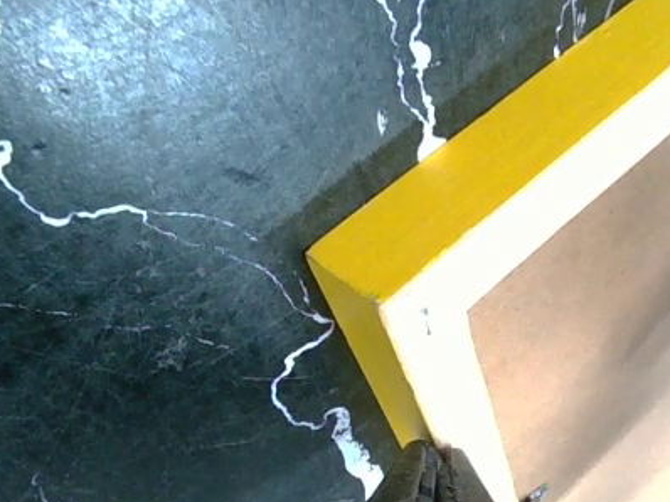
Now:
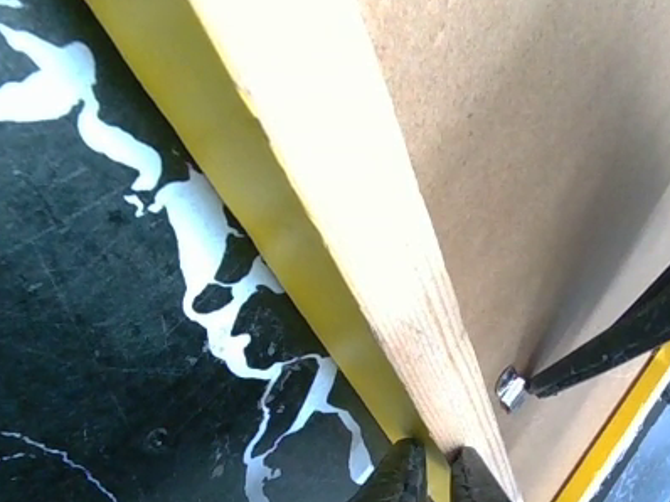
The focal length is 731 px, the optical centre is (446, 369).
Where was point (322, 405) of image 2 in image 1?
out of view
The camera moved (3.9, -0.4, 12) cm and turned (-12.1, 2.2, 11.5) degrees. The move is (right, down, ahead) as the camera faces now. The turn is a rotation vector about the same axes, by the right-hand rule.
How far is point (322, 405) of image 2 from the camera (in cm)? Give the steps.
Match in image 1: out of view, so can't triangulate
Depth by eye ~ 13.4 cm
